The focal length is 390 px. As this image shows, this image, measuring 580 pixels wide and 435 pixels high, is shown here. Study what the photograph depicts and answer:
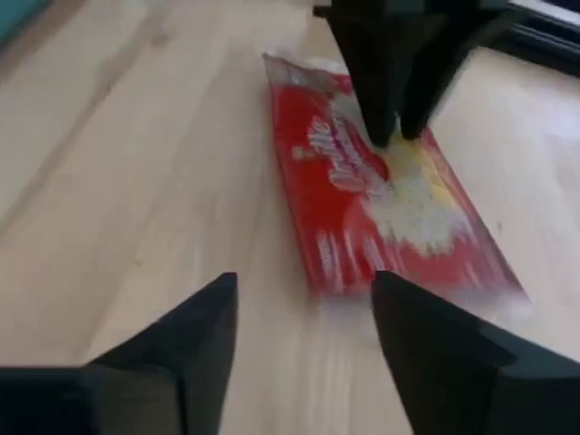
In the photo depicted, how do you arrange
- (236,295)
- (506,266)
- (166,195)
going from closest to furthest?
(236,295) < (166,195) < (506,266)

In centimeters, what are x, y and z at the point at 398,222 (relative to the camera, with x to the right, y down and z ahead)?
(5.0, 0.3, 18.5)

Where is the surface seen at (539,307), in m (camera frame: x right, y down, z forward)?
(0.117, 0.042, 0.190)

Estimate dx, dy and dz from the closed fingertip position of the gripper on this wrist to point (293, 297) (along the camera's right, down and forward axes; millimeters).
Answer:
(-3, 13, 47)

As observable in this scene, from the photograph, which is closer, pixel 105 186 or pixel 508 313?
pixel 105 186

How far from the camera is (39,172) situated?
0.16 meters

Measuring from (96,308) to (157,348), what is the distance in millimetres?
83

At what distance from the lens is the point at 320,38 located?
0.29 m

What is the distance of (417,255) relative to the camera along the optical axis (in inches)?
6.95

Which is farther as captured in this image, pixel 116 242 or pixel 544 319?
pixel 544 319

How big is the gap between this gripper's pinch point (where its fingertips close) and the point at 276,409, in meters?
0.05

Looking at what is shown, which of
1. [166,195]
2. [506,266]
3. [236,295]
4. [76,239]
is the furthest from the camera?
[506,266]

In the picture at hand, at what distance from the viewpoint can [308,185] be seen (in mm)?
184

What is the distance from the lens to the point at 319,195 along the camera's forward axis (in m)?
0.18

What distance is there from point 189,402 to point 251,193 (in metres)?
0.13

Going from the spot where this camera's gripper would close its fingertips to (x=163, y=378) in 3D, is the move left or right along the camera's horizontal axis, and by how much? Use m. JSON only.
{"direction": "left", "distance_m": 0.021}

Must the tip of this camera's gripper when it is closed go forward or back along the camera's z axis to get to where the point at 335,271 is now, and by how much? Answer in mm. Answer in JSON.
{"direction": "forward", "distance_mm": 50}

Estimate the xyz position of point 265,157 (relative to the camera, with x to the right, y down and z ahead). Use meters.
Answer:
(-0.013, -0.030, 0.199)

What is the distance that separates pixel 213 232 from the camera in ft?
0.54

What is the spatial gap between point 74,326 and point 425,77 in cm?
20.4

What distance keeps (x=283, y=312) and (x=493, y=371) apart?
0.10 meters

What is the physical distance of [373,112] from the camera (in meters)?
0.21

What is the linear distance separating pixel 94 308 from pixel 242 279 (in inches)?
2.14

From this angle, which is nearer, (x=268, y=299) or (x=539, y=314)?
(x=268, y=299)

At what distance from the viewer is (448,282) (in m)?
0.17

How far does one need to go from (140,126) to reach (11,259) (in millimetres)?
86

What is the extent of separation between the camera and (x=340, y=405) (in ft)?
0.45
